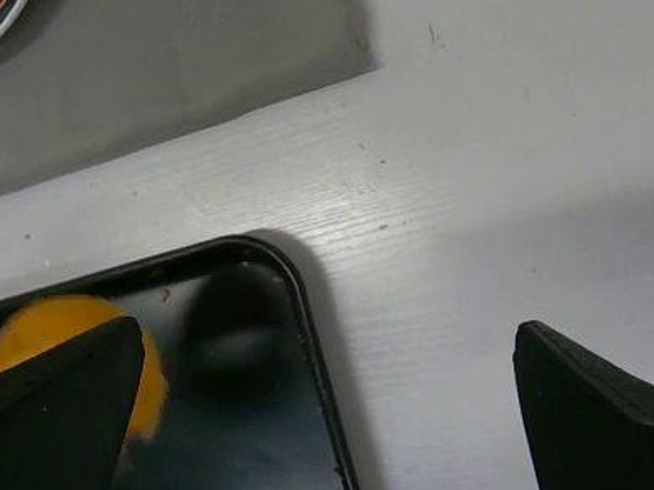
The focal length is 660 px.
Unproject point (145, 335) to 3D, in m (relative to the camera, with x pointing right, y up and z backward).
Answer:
(-0.106, -0.053, -0.386)

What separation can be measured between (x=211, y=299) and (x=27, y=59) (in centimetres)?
17.6

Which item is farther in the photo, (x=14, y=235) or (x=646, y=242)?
(x=14, y=235)

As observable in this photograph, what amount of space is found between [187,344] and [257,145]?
0.121m

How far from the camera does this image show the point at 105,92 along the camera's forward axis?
36.9 centimetres

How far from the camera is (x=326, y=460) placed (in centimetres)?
36.1

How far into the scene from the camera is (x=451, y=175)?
330 millimetres

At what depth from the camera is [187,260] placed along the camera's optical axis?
1.195 ft

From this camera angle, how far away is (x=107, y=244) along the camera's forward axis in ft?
1.278

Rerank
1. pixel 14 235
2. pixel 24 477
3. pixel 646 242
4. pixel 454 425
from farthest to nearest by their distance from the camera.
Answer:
1. pixel 14 235
2. pixel 454 425
3. pixel 646 242
4. pixel 24 477

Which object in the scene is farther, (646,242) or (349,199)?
(349,199)

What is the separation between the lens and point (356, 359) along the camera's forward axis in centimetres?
35.2

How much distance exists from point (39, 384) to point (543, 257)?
10.46 inches

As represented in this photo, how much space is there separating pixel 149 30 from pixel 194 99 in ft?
0.153

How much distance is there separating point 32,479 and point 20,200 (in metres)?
0.342

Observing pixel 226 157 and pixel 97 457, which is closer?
pixel 97 457

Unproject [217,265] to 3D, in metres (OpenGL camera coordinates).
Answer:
(-0.061, -0.012, -0.368)

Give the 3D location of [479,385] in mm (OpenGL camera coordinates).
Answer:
(79, -73, -334)

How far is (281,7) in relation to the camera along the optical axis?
33.6 cm

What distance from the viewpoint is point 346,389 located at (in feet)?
1.166

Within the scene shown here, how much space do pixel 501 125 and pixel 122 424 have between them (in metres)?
0.243

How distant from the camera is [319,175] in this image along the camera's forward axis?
34.9cm

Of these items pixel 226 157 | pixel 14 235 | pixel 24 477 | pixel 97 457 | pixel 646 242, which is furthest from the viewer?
pixel 14 235
